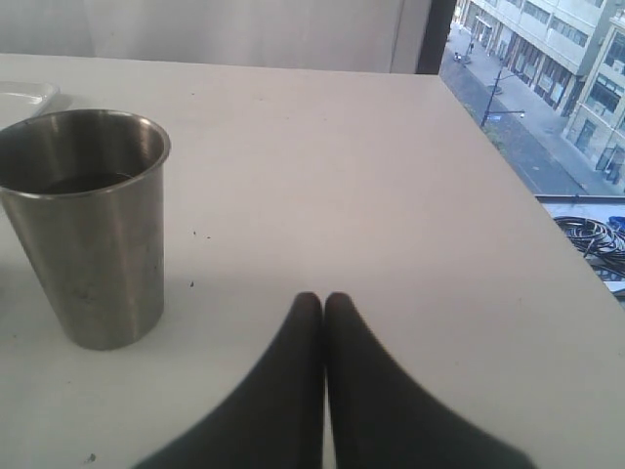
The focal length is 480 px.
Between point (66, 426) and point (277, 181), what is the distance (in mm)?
276

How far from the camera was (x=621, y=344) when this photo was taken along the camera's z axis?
1.100 ft

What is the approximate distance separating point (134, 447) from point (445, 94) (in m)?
0.598

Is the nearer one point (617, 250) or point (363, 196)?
point (363, 196)

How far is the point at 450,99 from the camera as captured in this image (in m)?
0.679

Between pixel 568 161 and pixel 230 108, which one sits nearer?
pixel 230 108

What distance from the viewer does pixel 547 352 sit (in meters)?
0.324

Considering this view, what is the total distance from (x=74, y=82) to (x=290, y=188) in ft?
1.196

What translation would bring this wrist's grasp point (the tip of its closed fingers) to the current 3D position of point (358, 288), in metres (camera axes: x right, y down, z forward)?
(0.034, 0.022, 0.239)

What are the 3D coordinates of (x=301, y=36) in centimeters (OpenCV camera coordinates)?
(-1.8, -30.6, 83.2)

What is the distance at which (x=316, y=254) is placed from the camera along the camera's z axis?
1.271ft

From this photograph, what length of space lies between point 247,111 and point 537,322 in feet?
1.328

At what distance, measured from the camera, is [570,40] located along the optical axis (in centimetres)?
197.1

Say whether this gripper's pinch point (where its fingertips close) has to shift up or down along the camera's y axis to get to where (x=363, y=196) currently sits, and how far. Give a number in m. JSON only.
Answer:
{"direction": "up", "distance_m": 0.051}

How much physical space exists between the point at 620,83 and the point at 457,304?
187.5 cm

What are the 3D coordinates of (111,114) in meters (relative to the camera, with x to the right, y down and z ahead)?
(-0.117, -0.058, 0.284)

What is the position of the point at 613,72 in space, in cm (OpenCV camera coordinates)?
(114.3, -53.5, 183.6)

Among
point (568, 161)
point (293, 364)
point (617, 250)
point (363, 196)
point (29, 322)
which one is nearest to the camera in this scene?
point (293, 364)

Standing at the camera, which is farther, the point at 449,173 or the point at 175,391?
the point at 449,173

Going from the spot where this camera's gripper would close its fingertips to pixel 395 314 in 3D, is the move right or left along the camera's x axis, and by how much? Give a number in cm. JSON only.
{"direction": "right", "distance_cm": 5.8}

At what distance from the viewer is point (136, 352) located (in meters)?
0.302

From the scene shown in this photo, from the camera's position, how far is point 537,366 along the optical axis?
0.314 meters

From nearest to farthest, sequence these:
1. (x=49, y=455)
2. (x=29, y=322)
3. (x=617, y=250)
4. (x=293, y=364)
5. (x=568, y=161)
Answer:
(x=293, y=364)
(x=49, y=455)
(x=29, y=322)
(x=617, y=250)
(x=568, y=161)

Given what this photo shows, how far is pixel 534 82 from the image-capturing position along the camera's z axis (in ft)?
6.860

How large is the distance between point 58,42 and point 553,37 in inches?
76.33

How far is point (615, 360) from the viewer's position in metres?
0.324

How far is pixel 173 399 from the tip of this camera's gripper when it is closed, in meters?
0.192
